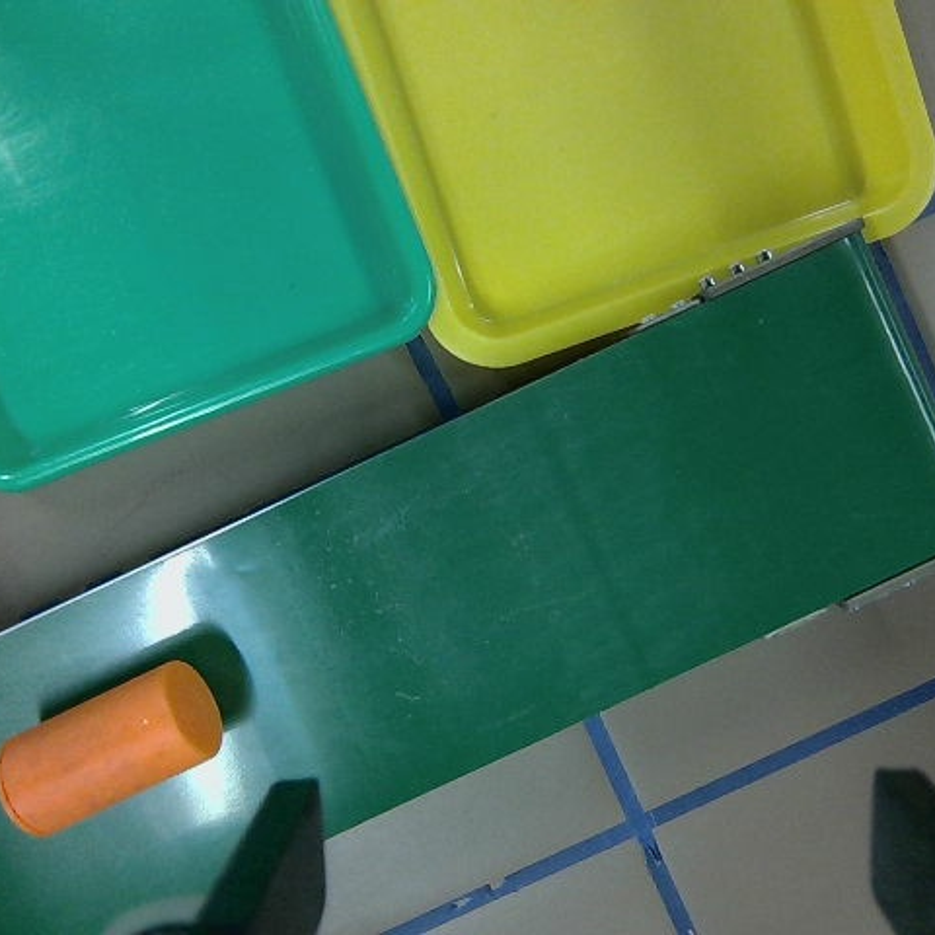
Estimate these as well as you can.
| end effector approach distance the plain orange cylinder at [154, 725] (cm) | 21 |
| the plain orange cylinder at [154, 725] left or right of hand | left |
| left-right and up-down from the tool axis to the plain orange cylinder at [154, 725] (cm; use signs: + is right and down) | -17, 7 |
